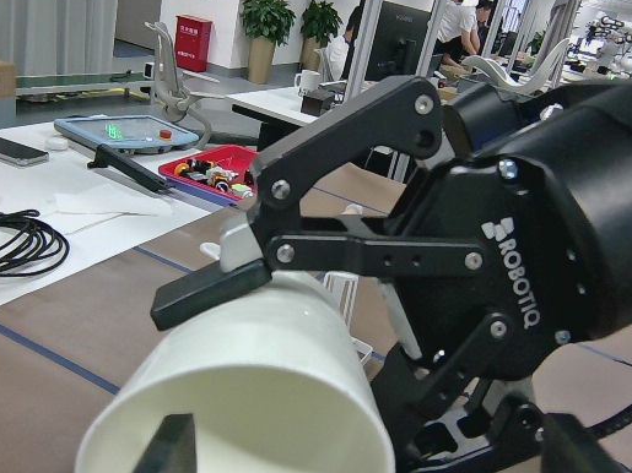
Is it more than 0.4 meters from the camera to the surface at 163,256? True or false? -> True
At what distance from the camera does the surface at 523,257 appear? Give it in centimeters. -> 18.0 centimeters
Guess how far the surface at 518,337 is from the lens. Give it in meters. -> 0.188 meters
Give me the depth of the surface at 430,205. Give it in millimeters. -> 173 millimeters
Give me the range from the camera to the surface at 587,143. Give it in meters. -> 0.167 meters
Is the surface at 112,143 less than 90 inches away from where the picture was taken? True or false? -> True
